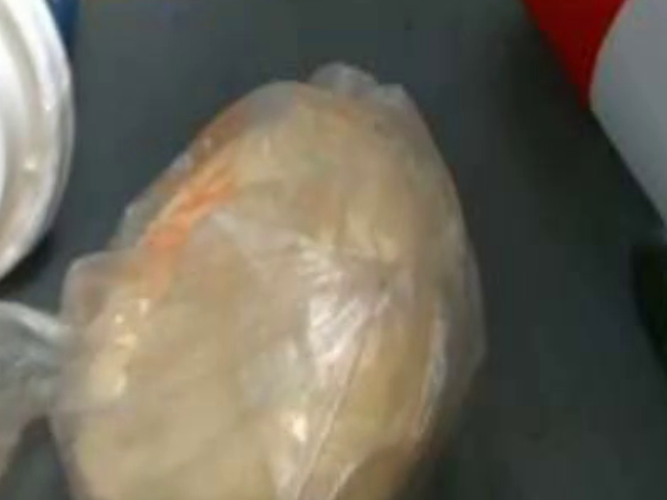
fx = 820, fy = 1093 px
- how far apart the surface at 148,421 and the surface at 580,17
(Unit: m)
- 0.163 meters.
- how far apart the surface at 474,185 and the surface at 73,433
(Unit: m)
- 0.141 meters.
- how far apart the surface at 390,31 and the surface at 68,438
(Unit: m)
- 0.193 meters.
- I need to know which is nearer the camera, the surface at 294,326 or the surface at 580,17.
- The surface at 294,326.
